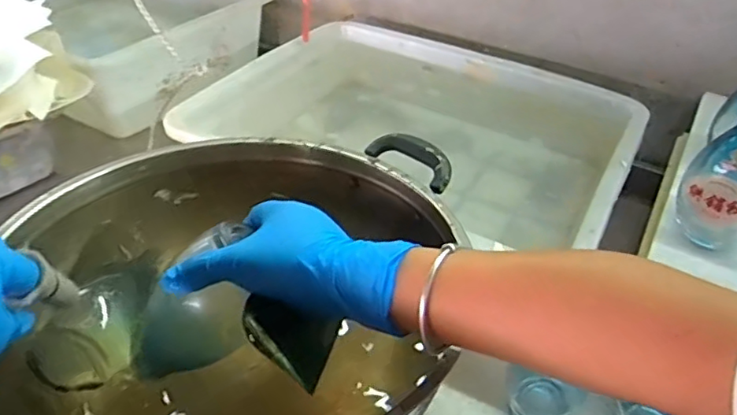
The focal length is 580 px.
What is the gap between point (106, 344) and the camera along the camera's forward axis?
44.3 cm

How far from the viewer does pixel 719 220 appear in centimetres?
50.6

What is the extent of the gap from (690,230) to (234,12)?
0.768 meters

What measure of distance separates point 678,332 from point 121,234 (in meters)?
0.450

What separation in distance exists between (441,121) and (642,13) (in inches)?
12.21

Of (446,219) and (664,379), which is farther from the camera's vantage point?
(446,219)

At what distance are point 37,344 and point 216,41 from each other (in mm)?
658

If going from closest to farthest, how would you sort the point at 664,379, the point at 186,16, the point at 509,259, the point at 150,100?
the point at 664,379 → the point at 509,259 → the point at 150,100 → the point at 186,16

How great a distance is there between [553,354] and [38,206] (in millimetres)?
390

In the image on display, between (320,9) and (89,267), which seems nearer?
(89,267)

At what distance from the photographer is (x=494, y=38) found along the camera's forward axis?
2.890 ft

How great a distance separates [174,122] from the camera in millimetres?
674

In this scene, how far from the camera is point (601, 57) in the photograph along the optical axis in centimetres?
82.6

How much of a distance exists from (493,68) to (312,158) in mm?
377

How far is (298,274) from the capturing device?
344mm

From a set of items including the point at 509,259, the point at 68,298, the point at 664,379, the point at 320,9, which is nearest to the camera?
the point at 664,379

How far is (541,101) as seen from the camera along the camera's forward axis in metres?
0.793

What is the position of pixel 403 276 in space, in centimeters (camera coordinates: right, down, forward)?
(2.0, 3.8, 32.2)

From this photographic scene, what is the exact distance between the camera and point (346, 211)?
567 millimetres

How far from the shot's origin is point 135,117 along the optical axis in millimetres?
908

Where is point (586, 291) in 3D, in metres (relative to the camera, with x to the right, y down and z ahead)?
(0.107, 0.041, 0.276)

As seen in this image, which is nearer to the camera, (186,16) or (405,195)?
(405,195)

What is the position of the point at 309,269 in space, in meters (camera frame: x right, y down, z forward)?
(-0.033, 0.036, 0.341)
